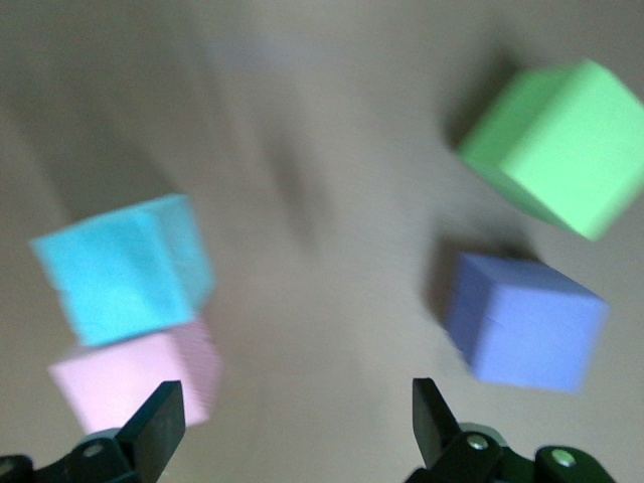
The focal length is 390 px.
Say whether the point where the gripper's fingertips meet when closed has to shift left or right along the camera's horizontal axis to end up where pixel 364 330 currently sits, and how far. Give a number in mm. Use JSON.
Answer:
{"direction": "right", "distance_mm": 40}

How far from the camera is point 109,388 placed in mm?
211

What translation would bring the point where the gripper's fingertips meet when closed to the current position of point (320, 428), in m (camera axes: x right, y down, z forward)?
(0.008, 0.083, 0.136)

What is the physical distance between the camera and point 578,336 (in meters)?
0.213

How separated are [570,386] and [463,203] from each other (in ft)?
0.404

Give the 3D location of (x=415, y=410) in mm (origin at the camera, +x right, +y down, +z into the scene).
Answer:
(33, 61, 143)

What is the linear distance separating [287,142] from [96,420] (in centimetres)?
19.4

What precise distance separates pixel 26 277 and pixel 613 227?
397 millimetres

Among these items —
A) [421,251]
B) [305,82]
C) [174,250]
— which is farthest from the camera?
[421,251]

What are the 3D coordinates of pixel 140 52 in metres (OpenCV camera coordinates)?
(-0.106, -0.110, 0.224)

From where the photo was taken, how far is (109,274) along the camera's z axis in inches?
7.59

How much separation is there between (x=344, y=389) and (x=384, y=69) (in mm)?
221

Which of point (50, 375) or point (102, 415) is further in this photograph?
point (50, 375)

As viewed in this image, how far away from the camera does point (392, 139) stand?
0.239m

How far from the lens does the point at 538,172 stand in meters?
0.187

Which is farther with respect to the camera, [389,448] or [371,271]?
[389,448]

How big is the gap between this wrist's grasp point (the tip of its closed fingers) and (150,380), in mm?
97

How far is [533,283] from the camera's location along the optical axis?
0.216 m

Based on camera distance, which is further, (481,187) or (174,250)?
(481,187)

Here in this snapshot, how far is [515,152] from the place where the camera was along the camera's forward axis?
18.6cm

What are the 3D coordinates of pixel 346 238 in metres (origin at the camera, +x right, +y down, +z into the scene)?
(0.015, -0.003, 0.257)

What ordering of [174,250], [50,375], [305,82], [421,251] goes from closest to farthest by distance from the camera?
1. [174,250]
2. [305,82]
3. [421,251]
4. [50,375]

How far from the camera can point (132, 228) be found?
0.615 feet

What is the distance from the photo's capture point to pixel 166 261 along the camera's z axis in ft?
0.636

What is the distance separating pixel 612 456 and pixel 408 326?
0.213 m

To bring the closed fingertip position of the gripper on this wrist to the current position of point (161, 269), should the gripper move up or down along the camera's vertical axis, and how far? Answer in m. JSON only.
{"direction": "up", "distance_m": 0.047}

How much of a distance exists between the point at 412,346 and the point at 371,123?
158mm
